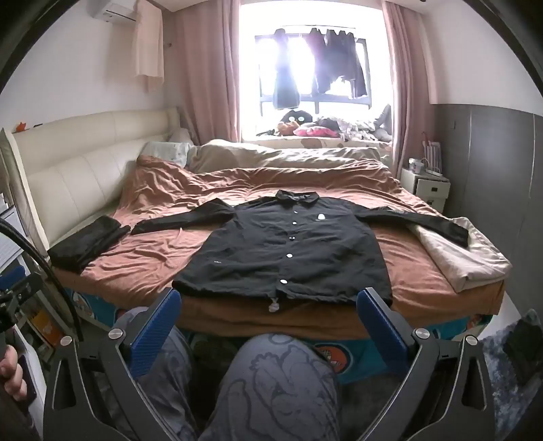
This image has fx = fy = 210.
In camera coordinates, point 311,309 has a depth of 380mm.
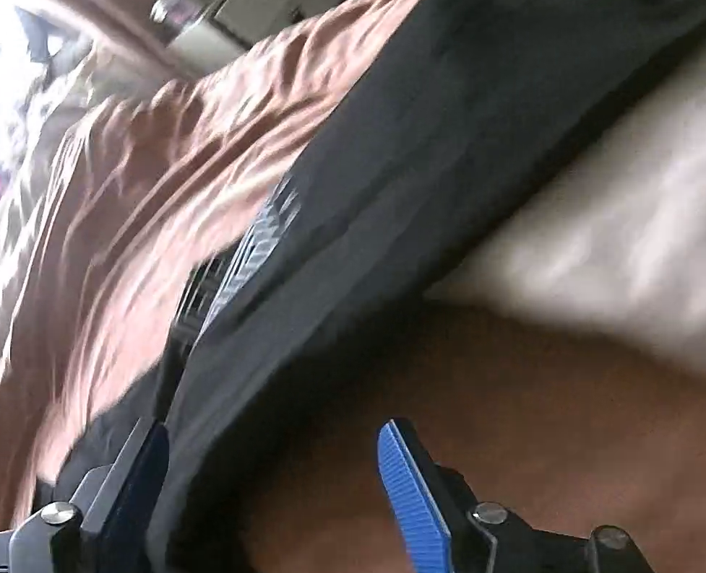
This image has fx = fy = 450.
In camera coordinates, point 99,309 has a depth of 549mm.
